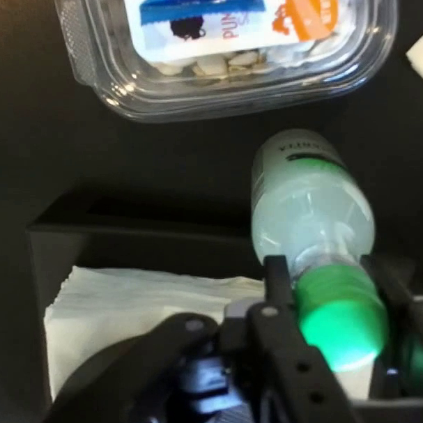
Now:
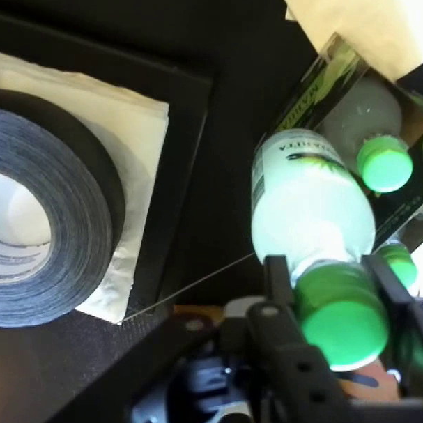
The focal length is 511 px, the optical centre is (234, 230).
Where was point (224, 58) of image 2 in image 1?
[407, 220]
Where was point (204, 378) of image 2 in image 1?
on the gripper
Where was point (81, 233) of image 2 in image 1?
out of view
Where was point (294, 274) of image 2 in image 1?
moved
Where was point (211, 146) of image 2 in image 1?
hidden
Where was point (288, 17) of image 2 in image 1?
out of view
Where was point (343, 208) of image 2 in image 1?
moved
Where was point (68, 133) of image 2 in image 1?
hidden
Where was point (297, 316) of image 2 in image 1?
on the gripper
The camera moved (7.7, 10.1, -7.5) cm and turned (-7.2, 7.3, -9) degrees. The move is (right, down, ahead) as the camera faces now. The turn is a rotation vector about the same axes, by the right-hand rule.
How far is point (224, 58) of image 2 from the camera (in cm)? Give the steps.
Match in image 1: (407, 220)
Lens distortion: small
With the camera's turn undone = (407, 220) rotated by (7.2, -7.3, 9) degrees = (343, 178)
Shift in y = 178 - 58 = 120 px
Pixels from centre = 178 - 230 = -52 px
Depth = (focal length * move down - pixels from centre * move ahead) / shift = (511 * 10.1 - (-52) * (-7.5)) / 120 = (5161.1 - 390) / 120 = 4771.1 / 120 = 39.8 cm
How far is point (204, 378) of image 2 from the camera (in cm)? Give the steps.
Match in image 1: it moves with the camera, so can't triangulate
Estimated depth ≈ 11.7 cm
